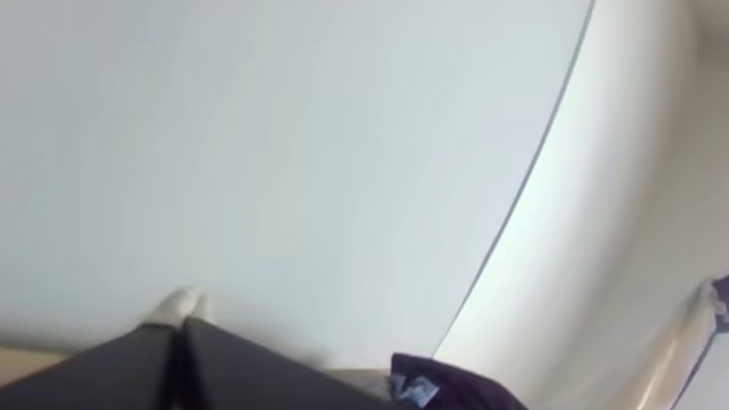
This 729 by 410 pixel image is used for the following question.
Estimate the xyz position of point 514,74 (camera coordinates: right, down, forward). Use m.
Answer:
(0.326, -0.262, 1.163)

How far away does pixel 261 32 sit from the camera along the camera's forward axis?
752mm

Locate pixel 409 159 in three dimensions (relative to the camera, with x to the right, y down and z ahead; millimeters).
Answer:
(84, -81, 1049)

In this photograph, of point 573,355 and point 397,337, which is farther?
point 573,355

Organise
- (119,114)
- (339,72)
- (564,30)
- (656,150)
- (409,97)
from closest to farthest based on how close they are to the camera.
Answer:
(119,114)
(339,72)
(409,97)
(564,30)
(656,150)

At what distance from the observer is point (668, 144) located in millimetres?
1951

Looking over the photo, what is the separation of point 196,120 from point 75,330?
358 millimetres

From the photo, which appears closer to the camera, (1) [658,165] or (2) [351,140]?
(2) [351,140]

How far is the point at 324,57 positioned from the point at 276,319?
463 millimetres

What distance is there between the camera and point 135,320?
2.665 ft

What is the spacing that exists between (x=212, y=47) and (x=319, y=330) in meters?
0.60

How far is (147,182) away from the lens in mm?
733

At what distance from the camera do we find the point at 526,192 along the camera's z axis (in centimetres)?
137.4

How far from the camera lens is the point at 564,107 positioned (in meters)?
1.34

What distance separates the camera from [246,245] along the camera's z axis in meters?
0.89

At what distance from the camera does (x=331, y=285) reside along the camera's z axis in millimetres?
1060

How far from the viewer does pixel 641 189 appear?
6.317ft

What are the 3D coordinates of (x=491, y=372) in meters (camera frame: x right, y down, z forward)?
(0.417, 0.506, 1.717)

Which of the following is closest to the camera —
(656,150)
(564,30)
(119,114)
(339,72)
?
(119,114)

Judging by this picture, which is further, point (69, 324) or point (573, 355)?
point (573, 355)

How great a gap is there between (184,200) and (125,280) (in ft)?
0.48

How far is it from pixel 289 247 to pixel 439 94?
38.5 cm

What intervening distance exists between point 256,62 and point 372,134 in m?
0.27
